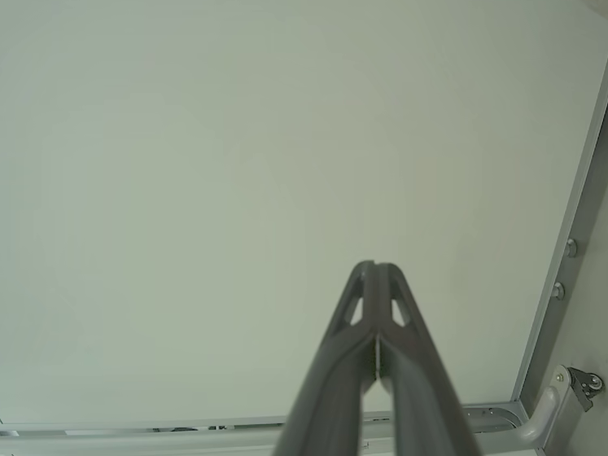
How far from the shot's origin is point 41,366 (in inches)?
32.53

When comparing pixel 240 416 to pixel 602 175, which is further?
pixel 240 416

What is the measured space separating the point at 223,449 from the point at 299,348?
0.25 m

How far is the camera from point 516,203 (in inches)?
25.33

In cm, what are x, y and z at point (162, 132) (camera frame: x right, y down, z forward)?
(-20.8, -14.2, 63.2)

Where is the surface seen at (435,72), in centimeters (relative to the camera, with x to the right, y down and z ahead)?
(19.2, -22.6, 56.6)

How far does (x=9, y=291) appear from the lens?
746 mm

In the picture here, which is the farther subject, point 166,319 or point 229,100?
point 166,319

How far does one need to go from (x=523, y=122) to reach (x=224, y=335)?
65.5cm

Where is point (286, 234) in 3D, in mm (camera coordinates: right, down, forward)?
(-29, 13, 700)

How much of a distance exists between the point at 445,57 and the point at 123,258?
0.61m

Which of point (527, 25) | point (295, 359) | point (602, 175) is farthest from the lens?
point (295, 359)

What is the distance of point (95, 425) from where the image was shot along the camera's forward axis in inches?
35.71

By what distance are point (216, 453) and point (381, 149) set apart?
2.154 feet

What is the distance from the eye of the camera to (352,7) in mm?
543

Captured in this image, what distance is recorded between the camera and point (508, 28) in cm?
52.9

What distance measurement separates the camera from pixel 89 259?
2.362ft

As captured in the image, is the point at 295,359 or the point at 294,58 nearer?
the point at 294,58

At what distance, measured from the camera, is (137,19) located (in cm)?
56.9

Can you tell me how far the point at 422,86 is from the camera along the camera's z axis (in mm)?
577

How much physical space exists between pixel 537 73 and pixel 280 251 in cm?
49.7

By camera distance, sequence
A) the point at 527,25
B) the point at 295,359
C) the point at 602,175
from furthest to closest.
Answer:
the point at 295,359, the point at 602,175, the point at 527,25

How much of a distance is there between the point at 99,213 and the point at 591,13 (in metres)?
0.80
